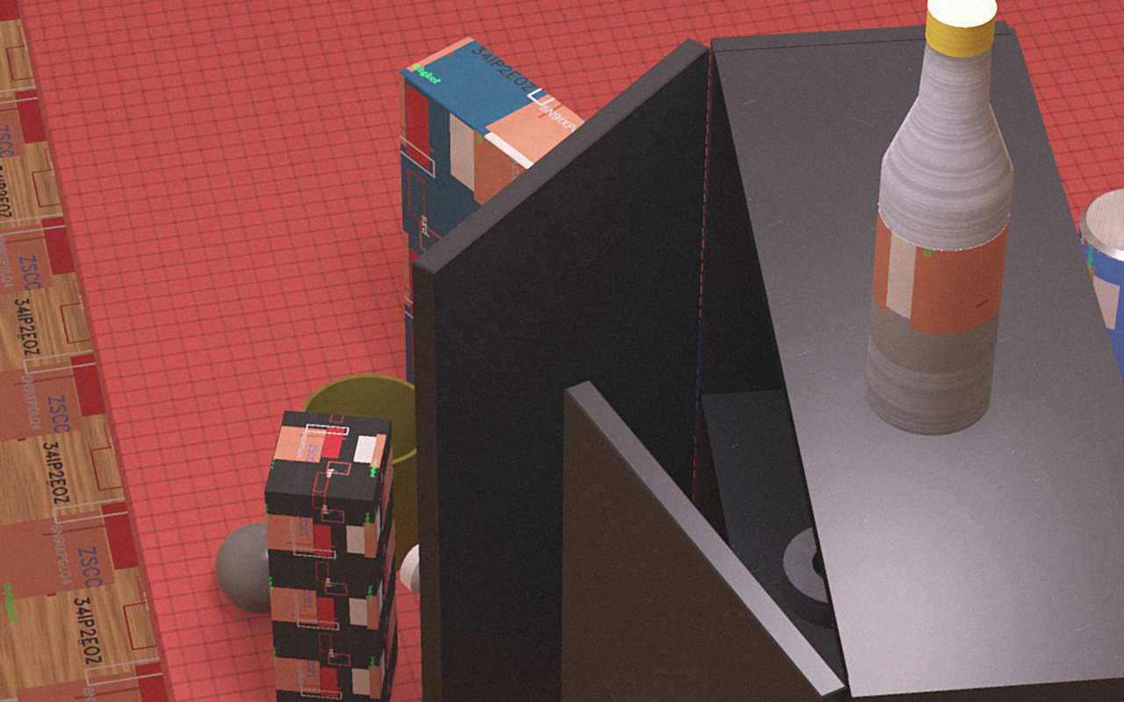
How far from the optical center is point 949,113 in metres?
1.83

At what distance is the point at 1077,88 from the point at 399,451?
64.8cm

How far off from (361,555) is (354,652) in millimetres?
82

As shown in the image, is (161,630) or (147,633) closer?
(161,630)

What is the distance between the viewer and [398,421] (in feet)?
8.44

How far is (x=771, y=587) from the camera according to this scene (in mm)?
2213

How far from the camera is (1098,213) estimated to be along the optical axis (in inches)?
105.35

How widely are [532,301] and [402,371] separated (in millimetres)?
604

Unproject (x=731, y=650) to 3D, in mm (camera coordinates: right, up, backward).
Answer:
(78, -138, -1890)

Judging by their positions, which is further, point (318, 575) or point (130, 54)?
point (130, 54)

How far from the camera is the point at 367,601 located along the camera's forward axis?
2393 millimetres

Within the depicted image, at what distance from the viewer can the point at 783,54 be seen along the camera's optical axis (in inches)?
85.12

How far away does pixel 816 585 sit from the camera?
218.7 cm

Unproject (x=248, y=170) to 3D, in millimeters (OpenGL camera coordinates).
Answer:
(-219, 126, -2877)

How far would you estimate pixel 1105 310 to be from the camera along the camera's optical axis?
268.0 centimetres

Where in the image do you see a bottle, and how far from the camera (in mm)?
(941, 237), 1862 mm

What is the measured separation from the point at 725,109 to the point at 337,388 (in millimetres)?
503

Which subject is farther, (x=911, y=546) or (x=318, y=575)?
(x=318, y=575)
